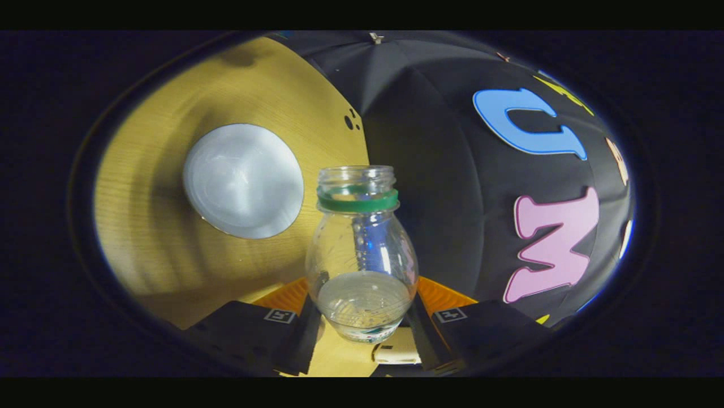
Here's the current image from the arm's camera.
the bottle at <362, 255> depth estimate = 3.3 inches
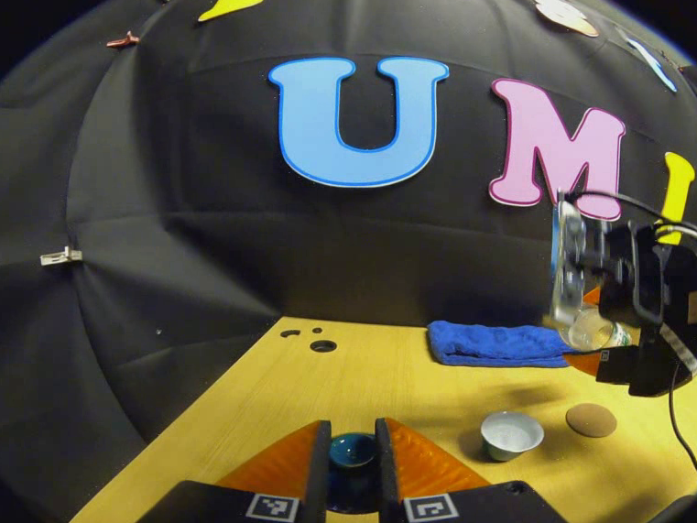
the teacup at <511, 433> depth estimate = 10.4 inches
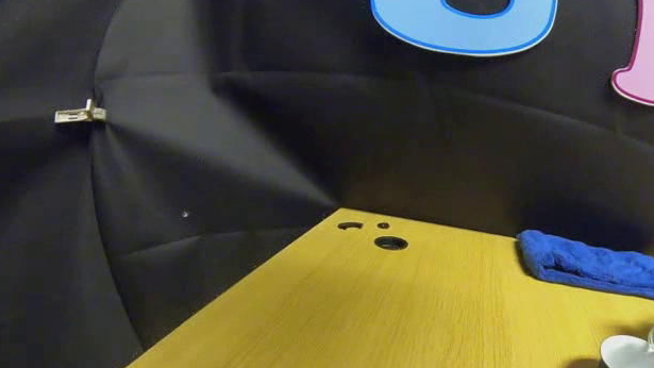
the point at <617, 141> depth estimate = 16.7 inches
